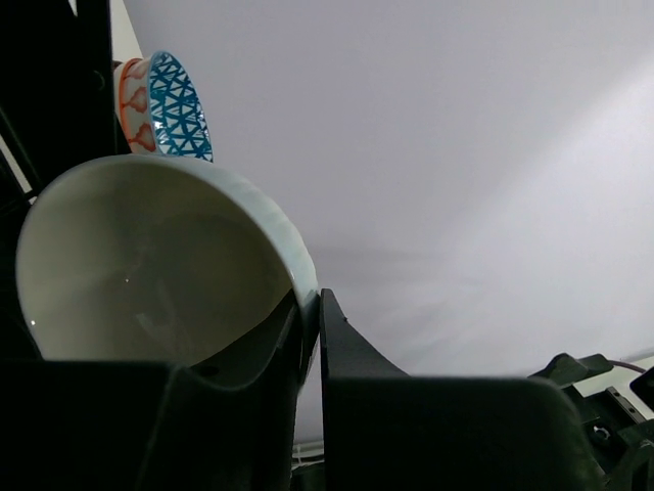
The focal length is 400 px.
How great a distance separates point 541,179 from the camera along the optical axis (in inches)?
24.49

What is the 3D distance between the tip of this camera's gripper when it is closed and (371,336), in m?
0.614

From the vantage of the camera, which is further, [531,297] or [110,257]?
[531,297]

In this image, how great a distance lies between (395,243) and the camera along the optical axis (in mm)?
655

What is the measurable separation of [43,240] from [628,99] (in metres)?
0.733

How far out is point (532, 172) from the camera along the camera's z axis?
616 mm

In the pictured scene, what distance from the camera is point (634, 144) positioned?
24.10 inches

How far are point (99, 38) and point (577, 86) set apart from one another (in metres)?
0.627

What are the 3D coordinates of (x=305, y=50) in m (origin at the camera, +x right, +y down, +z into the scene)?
(-0.027, -0.258, 0.521)

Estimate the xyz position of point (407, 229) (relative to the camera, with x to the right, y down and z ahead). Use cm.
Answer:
(13.2, -3.0, 64.5)

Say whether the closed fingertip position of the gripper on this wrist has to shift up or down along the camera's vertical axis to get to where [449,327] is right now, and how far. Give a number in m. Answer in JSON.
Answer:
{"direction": "down", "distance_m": 0.131}

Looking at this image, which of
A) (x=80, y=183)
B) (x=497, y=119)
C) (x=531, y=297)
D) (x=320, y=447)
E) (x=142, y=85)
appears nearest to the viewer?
(x=320, y=447)

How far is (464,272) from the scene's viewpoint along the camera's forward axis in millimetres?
690

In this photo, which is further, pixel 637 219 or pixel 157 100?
pixel 637 219

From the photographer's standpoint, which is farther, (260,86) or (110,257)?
(260,86)

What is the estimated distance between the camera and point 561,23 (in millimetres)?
526

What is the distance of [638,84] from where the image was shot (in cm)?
57.1

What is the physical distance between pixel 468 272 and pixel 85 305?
0.635 metres

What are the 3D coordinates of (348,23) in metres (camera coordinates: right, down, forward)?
(0.030, -0.289, 0.510)

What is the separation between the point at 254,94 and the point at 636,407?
0.592 meters

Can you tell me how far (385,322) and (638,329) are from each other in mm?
518

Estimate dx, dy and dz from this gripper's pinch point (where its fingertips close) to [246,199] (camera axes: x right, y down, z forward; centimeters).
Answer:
(-1.9, -3.3, -2.2)

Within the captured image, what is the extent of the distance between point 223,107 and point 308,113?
0.380 ft

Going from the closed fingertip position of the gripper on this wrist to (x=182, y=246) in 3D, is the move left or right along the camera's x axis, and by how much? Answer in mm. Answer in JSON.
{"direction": "left", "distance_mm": 52}

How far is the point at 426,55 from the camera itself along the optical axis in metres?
0.532

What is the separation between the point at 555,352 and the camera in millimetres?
793

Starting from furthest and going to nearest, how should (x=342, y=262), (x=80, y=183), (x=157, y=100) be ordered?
(x=342, y=262) > (x=157, y=100) > (x=80, y=183)
